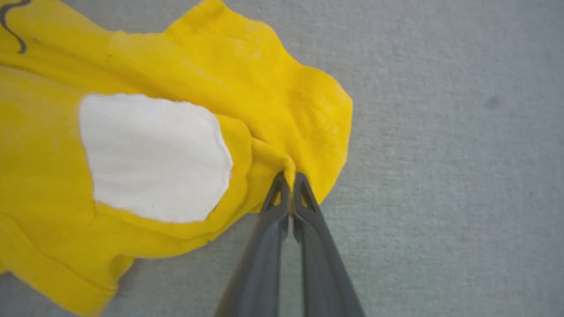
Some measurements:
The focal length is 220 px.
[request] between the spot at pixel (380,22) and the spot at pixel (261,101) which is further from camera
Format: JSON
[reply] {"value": "spot at pixel (380,22)"}
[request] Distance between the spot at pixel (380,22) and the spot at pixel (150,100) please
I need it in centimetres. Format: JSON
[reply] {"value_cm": 14.3}
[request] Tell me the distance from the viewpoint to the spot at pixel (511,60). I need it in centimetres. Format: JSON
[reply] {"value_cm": 14.2}
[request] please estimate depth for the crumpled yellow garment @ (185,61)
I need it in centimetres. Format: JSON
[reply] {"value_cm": 11.0}
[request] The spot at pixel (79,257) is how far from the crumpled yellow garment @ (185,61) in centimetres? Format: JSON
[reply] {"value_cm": 10.7}
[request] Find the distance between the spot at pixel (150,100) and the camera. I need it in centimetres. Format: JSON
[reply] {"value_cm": 10.6}
